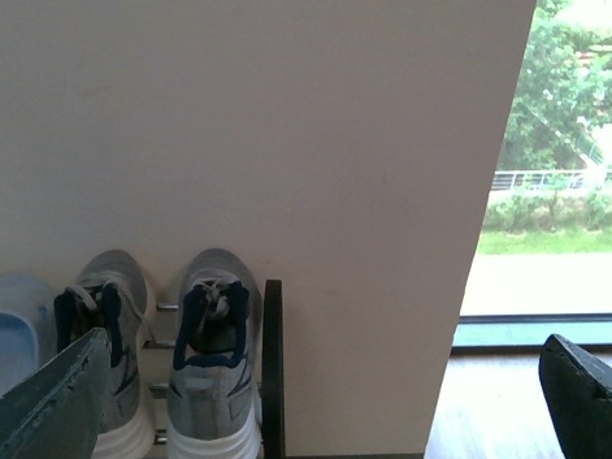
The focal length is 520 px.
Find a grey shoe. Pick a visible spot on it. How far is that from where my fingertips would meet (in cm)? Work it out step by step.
Where the fingertips would meet: at (324, 347), depth ≈ 10.0 cm
Grey shoe: at (212, 390), depth ≈ 45.9 cm
Forward = object depth − fingertip depth = 45.9 − 10.0 = 35.9 cm
Right of the fingertips ≈ -7.1 cm
Down from the fingertips ≈ 11.9 cm
Total distance = √(forward² + right² + down²) = √(35.9² + (-7.1)² + 11.9²) = 38.5 cm
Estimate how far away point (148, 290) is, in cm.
59.2
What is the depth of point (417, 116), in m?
0.529
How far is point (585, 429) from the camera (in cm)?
8.5
